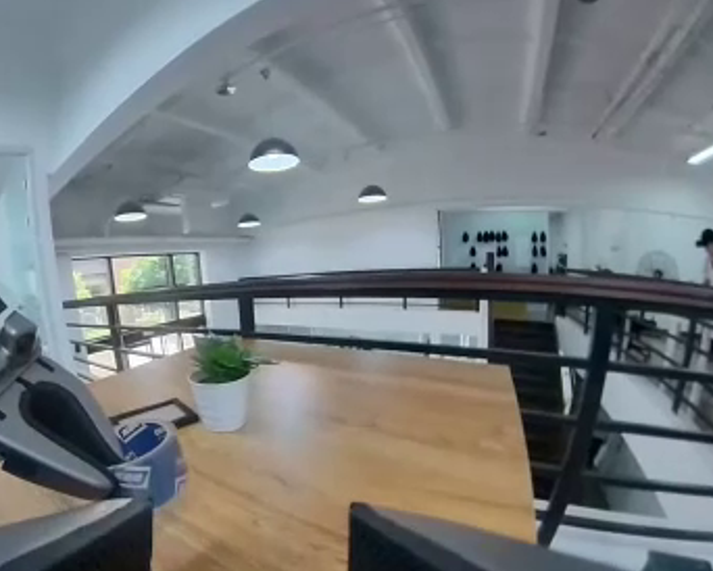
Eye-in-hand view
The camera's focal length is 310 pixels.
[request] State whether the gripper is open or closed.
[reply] It is open.
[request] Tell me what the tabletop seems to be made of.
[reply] The tabletop seems to be made of light brown wood.
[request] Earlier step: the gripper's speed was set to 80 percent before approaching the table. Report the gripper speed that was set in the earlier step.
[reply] 80 percent
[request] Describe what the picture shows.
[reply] A wooden table with a small potted plant, a roll of blue tape and a dark frame stands beside a black metal railing, overlooking a bright white room with hanging dome lamps.
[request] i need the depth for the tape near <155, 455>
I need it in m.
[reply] 0.17
